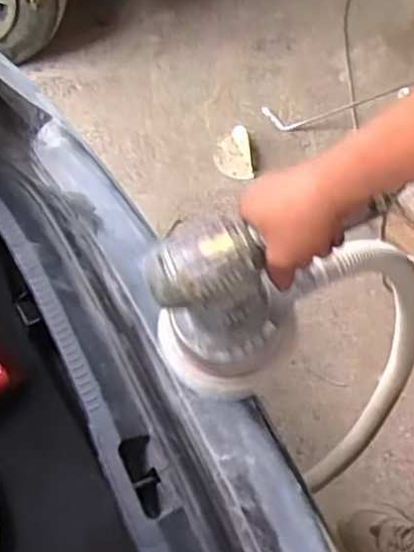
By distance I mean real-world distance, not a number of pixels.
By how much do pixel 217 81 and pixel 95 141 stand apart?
0.379 metres

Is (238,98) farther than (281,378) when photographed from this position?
Yes

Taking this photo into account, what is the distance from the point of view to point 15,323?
829 mm

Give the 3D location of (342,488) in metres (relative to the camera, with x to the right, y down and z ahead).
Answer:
(0.257, 0.399, 1.291)

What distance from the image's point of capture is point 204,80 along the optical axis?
1769 mm

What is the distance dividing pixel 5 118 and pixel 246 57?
1.095m

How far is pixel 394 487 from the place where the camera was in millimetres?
1277

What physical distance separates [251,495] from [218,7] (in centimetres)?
159.2

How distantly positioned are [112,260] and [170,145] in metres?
0.978

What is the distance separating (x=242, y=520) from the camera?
62.0 centimetres

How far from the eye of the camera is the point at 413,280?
2.392 ft

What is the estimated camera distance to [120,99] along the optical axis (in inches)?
68.07

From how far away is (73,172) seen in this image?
2.684 feet

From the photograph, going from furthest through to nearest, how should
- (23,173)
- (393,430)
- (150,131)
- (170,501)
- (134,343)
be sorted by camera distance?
(150,131) → (393,430) → (23,173) → (134,343) → (170,501)

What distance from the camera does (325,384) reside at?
1.379 meters

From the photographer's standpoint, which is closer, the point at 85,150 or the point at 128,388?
the point at 128,388

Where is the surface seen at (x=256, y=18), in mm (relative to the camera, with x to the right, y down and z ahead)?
(141, -745, 1861)

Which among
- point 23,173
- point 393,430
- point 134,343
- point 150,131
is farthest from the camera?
point 150,131

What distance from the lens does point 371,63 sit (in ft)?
5.846

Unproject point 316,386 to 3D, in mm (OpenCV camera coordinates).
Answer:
(225, 225, 1377)

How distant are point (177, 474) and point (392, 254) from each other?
1.027ft

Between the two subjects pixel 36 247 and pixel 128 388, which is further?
pixel 36 247

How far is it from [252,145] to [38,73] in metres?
0.619
